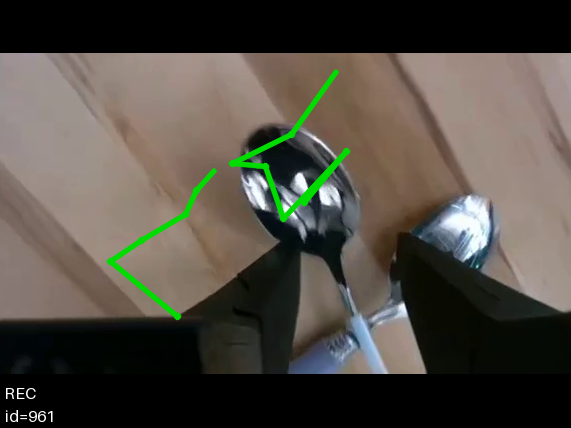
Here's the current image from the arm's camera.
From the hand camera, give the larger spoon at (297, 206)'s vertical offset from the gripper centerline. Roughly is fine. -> Moving 15 millimeters up aligns it.
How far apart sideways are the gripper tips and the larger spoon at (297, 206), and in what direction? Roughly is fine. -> Best guess: 17 millimeters to the left.
